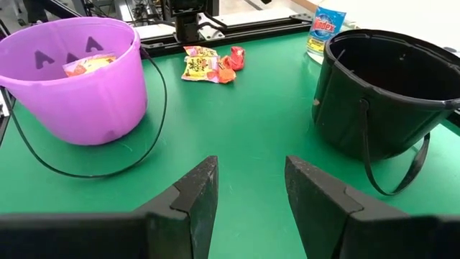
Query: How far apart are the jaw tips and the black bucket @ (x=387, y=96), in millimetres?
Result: 214 millimetres.
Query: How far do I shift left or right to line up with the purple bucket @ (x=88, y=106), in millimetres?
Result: Left 181 millimetres.
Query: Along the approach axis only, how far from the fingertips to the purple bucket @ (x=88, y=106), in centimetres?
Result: 17.6 centimetres.
